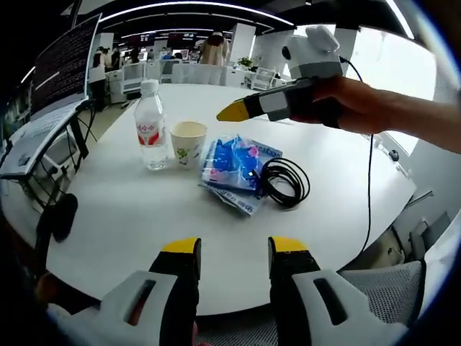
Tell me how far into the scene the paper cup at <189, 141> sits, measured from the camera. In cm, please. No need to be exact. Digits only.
25
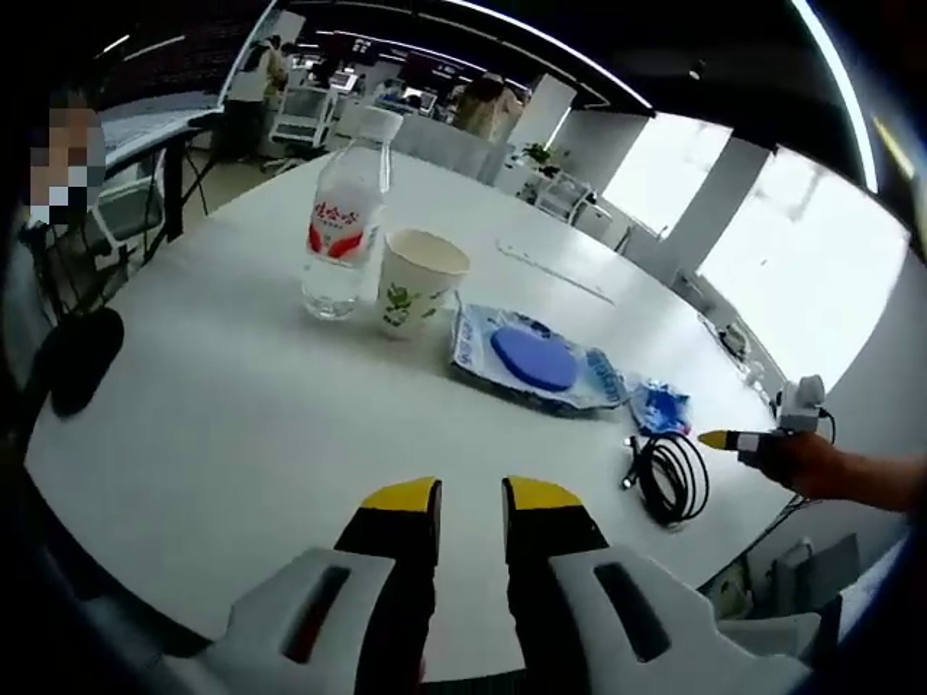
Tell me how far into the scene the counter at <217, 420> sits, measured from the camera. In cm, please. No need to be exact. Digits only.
14
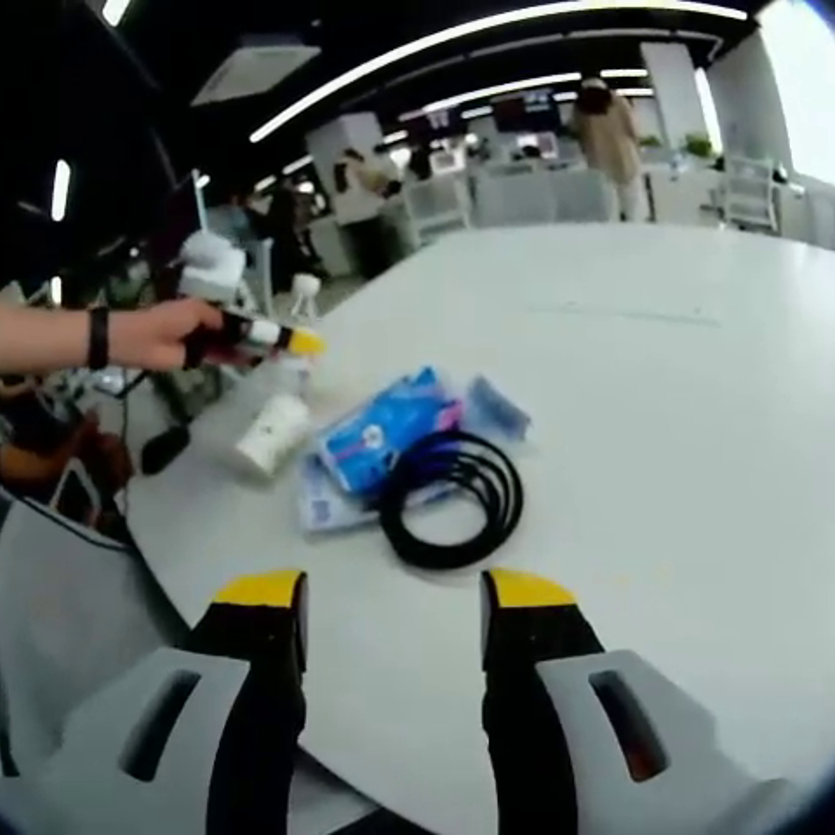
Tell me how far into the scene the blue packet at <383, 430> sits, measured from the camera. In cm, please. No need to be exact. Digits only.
34
